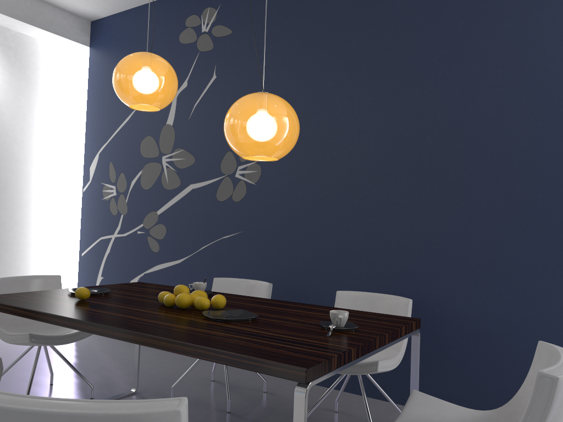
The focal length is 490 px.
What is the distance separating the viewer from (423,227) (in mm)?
3386

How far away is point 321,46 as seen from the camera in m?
3.91

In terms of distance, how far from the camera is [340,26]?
151 inches

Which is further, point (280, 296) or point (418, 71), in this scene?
point (280, 296)

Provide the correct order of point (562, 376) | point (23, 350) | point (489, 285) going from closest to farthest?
point (562, 376)
point (489, 285)
point (23, 350)

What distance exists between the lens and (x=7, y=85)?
5104mm

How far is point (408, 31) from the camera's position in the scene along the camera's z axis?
352cm

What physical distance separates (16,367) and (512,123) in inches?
163

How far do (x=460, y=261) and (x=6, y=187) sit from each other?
452cm

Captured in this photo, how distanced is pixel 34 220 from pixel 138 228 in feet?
4.31

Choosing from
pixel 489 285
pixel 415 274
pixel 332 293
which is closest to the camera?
pixel 489 285

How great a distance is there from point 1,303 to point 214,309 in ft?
3.46

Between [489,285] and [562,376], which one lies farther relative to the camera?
[489,285]

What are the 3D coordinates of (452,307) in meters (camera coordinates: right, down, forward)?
(1.14, 0.65, 3.25)

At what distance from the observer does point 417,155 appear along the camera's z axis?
11.3 feet

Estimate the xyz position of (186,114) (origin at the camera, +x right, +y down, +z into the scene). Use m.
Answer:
(-0.91, -0.93, 4.68)

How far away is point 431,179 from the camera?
337 centimetres

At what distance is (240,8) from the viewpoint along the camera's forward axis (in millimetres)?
4388

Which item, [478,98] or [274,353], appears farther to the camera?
[478,98]

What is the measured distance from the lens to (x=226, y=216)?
14.3 feet

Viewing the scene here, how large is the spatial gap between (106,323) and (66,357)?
271cm

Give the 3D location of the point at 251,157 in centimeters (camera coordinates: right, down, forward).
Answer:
(-15, -26, 240)

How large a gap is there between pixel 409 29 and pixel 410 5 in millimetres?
178
